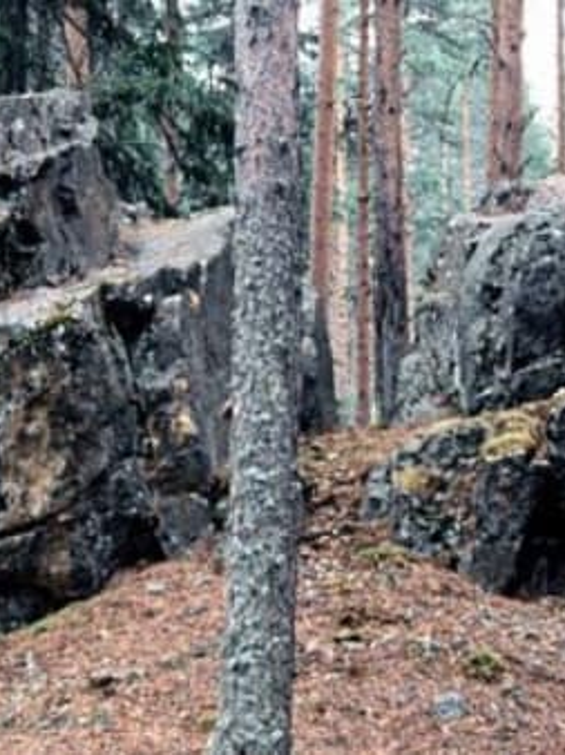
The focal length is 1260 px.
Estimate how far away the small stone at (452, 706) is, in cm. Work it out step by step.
Opposite edges: (431, 706), (468, 706)
Physical size ≈ 17.9 cm
Apparent size = 468 - 431 = 37 px
Distance = focal length × physical size / apparent size = 1260 × 17.9 / 37 = 609.6 cm
